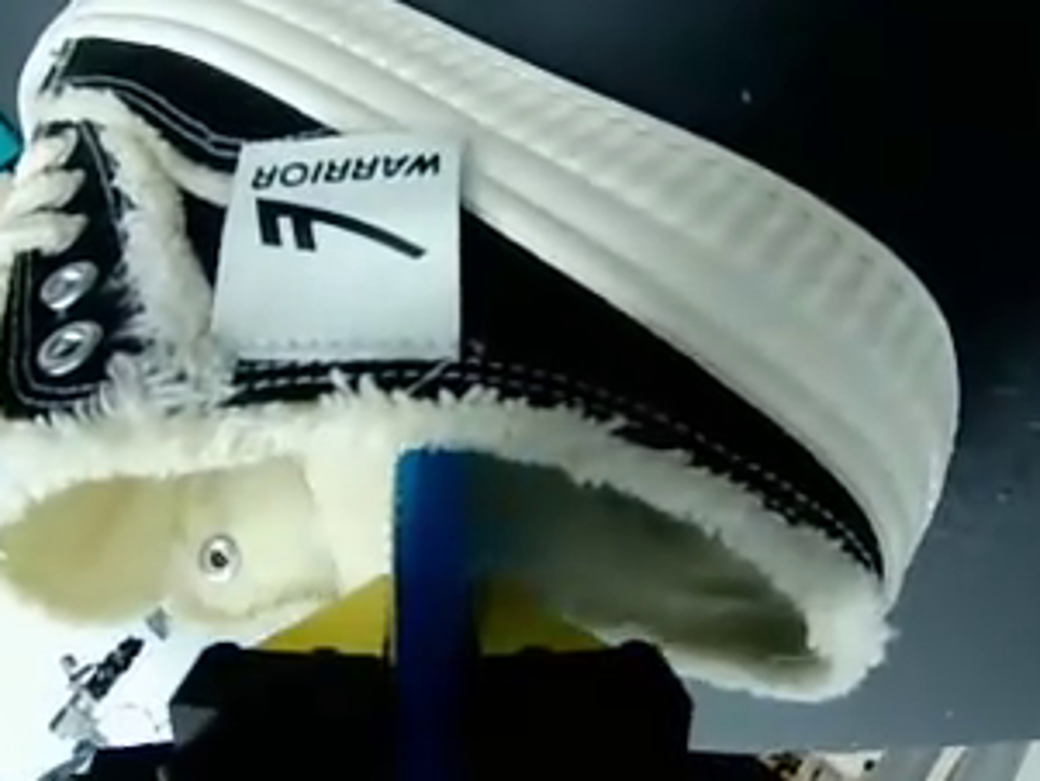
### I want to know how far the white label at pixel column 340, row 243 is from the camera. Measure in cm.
~10.3 centimetres

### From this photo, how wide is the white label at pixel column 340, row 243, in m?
~0.035 metres

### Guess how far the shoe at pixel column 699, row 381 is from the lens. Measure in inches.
~3.4 inches

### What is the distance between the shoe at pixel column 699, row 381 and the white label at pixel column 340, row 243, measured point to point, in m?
~0.053 metres

